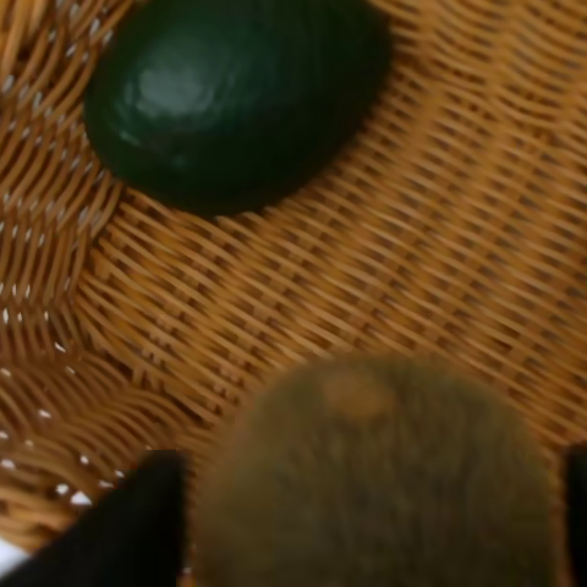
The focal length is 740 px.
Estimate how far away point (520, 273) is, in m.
0.208
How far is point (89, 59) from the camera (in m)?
0.193
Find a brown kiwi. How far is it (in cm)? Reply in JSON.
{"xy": [378, 483], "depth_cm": 10.4}
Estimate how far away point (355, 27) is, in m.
0.191
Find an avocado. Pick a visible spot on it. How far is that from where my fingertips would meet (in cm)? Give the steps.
Where the fingertips would meet: pixel (370, 480), depth ≈ 12.0 cm
Avocado: pixel (235, 93), depth ≈ 17.8 cm
Forward = object depth − fingertip depth = 17.8 − 12.0 = 5.8 cm
Right of the fingertips ≈ -3.1 cm
Down from the fingertips ≈ -7.8 cm
Straight-line distance = √(forward² + right² + down²) = √(5.8² + (-3.1)² + (-7.8)²) = 10.2 cm
